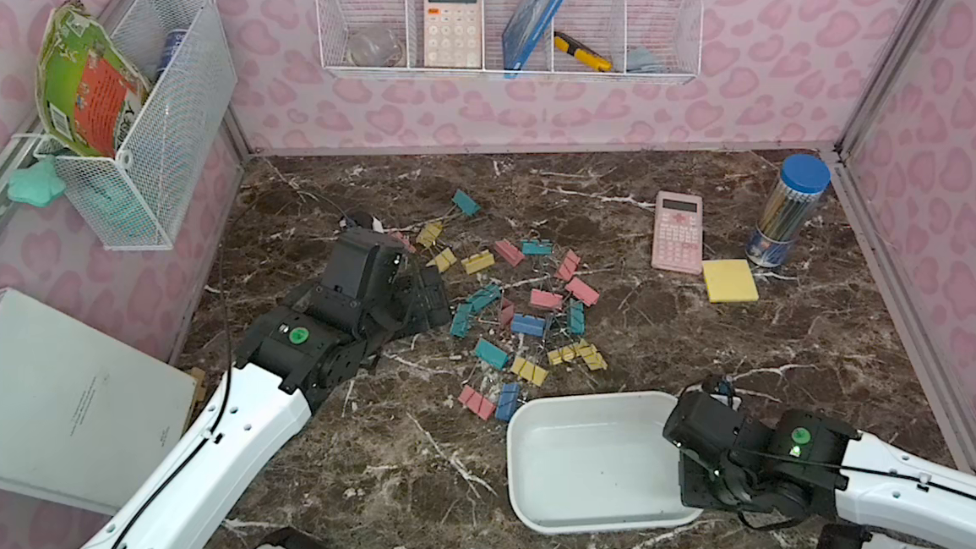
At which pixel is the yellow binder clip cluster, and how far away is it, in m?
(587, 352), 0.915 m
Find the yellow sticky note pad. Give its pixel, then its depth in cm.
(726, 282), 103.6 cm
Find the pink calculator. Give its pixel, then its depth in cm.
(677, 233), 108.1 cm
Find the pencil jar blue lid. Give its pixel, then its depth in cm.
(804, 178), 91.2 cm
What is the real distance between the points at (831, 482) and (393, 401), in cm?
58.6
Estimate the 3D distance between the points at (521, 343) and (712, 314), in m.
0.307
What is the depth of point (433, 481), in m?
0.844
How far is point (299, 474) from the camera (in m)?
0.853
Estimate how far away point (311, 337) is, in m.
0.521
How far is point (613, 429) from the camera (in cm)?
86.8
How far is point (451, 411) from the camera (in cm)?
90.4
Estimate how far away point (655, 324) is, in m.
0.995
